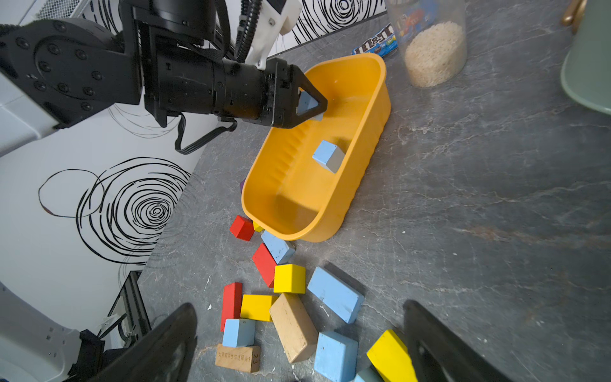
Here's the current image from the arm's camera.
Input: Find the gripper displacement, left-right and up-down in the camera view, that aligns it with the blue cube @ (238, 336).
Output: It needs 79 mm to the left and 195 mm down.
